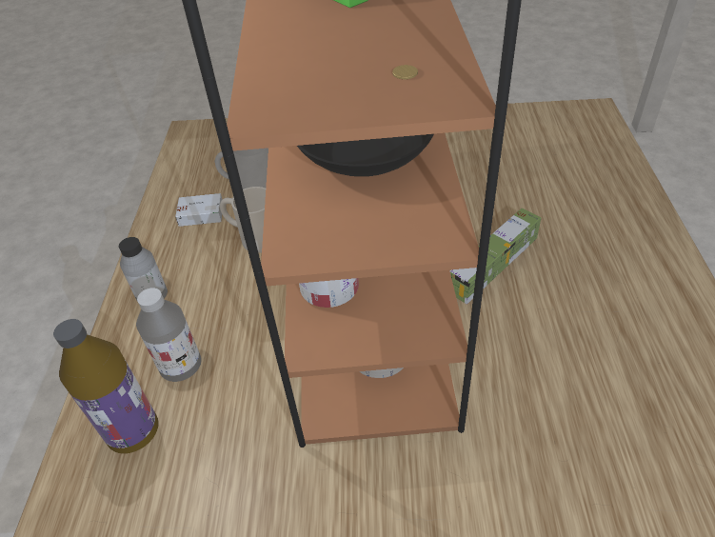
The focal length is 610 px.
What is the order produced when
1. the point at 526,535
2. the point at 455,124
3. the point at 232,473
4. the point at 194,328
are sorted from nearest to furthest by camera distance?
the point at 455,124
the point at 526,535
the point at 232,473
the point at 194,328

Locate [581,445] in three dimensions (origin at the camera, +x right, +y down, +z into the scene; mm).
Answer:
(278, 219, 752)

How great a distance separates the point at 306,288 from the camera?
27.73 inches

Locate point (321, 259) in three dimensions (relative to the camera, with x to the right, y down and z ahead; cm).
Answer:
(-3.4, -0.8, 56.6)

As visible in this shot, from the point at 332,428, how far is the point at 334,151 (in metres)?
0.350

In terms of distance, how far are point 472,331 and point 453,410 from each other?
200 mm

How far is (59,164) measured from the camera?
2.469 m

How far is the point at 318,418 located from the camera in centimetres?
78.9

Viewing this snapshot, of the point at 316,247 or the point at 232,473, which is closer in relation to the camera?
the point at 316,247

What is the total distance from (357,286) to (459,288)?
9.41 inches

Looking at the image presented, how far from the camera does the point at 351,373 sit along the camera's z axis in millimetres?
834

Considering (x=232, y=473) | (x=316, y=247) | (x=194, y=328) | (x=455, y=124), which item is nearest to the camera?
(x=455, y=124)

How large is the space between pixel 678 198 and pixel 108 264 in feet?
6.474

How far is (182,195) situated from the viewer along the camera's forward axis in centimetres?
114.6

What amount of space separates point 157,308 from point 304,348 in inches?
8.48

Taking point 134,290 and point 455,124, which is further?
point 134,290

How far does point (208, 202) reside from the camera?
109.0 centimetres

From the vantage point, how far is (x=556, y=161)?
45.39 inches

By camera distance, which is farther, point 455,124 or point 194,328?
point 194,328

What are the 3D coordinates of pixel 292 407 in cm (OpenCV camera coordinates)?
(-7.5, 16.2, 70.4)

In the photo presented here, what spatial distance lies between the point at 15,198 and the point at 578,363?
2.230 metres

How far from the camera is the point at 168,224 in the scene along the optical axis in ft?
3.580

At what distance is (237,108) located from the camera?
1.557 ft
